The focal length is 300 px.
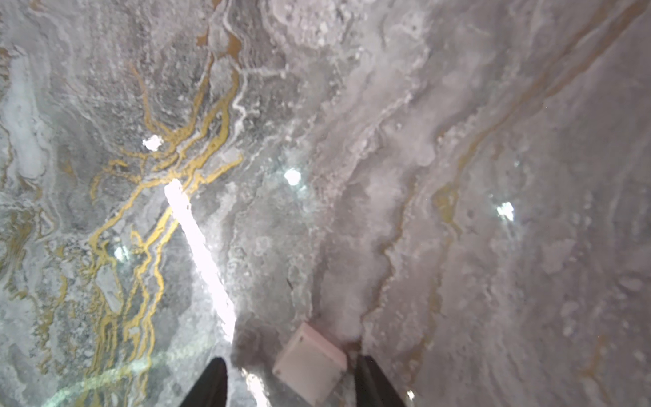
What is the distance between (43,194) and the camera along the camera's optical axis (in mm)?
94

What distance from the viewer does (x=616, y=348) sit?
98mm

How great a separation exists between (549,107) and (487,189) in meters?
0.025

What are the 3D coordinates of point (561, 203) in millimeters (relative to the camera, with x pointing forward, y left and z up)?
(93, -65, 0)

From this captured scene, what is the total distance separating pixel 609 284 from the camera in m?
0.096

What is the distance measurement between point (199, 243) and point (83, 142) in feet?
0.169

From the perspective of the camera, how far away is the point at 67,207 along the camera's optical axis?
0.095 m

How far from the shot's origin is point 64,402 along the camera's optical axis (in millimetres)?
103

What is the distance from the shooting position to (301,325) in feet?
0.321

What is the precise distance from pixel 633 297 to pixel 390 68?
0.299ft

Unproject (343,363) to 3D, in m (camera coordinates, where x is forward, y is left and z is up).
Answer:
(0.099, -0.005, -0.049)

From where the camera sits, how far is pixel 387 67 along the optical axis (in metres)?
0.090

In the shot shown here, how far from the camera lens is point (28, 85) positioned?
0.090 m

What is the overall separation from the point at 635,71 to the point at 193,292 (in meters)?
0.140

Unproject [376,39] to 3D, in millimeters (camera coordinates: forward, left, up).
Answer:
(89, -14, 44)

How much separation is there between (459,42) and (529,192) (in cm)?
4.4

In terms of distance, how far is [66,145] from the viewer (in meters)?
0.092

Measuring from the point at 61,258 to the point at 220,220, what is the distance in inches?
2.47
